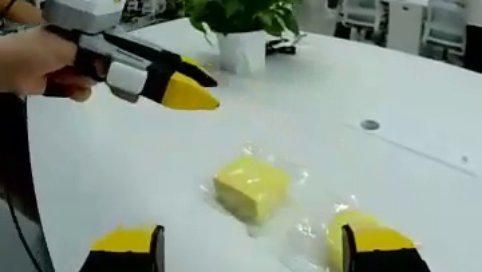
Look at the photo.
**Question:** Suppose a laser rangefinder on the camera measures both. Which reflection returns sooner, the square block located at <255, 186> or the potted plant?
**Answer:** the square block

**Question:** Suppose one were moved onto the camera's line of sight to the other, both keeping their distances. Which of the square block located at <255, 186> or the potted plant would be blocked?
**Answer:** the potted plant

